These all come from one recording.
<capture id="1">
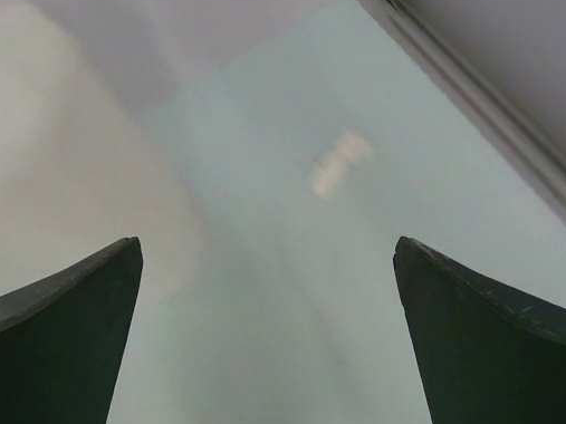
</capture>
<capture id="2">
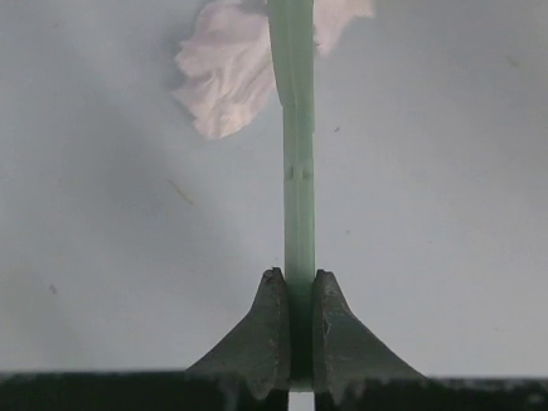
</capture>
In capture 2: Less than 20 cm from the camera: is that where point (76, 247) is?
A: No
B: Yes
A

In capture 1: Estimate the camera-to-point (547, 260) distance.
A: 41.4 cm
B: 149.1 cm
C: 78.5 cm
A

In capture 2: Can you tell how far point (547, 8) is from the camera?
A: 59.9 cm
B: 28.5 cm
B

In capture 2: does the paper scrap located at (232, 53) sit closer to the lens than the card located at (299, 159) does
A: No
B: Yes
A

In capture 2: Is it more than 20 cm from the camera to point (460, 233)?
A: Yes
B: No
A

